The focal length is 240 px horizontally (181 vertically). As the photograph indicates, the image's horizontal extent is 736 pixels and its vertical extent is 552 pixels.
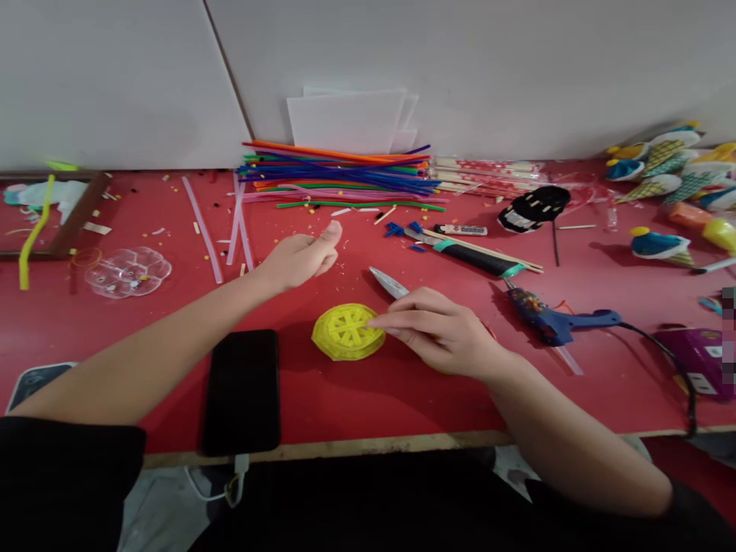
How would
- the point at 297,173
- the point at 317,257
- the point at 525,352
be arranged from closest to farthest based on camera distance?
the point at 317,257
the point at 525,352
the point at 297,173

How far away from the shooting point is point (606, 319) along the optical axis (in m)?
0.355

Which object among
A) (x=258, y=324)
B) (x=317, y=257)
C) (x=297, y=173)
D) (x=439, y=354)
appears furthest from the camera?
(x=297, y=173)

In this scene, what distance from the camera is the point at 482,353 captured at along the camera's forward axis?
0.212 m

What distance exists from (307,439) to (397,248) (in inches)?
13.45

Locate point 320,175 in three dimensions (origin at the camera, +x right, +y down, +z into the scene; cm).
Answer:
(-8.3, -22.5, 40.3)

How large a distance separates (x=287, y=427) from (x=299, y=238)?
271 millimetres

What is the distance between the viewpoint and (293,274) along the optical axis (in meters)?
0.236

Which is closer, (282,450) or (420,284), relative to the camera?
(282,450)

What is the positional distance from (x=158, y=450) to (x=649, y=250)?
29.68 inches

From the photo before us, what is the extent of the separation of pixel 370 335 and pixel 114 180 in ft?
1.892

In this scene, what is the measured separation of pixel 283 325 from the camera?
299 millimetres

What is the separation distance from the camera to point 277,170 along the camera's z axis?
15.50 inches

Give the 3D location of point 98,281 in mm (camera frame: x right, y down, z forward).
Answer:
(-377, 10, 288)

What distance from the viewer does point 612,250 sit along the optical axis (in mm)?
459

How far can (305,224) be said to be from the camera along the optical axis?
0.389 m

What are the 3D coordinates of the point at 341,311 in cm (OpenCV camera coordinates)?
(-2.7, 4.6, 23.0)

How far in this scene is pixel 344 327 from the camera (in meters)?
0.225

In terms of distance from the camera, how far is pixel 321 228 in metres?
0.389

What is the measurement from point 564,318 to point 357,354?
0.916 feet

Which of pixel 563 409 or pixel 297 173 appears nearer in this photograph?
pixel 563 409

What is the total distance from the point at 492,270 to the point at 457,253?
0.059 meters

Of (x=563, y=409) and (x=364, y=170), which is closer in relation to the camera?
(x=563, y=409)
